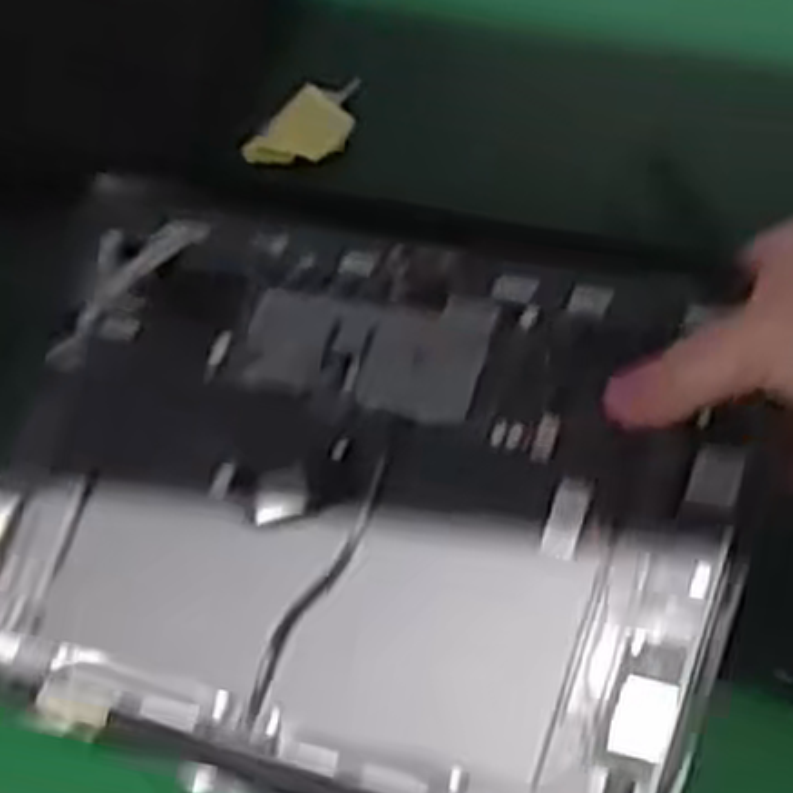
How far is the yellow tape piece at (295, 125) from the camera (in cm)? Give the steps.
Edge pixels: (242, 146), (347, 145)
Physical size ≈ 5.0 cm
Apparent size = √((347 − 242)² + (146 − 145)²) = 105 px
Focal length ≈ 1450 px
Distance from the camera = focal length × physical size / apparent size = 1450 × 5.0 / 105 = 69.0 cm
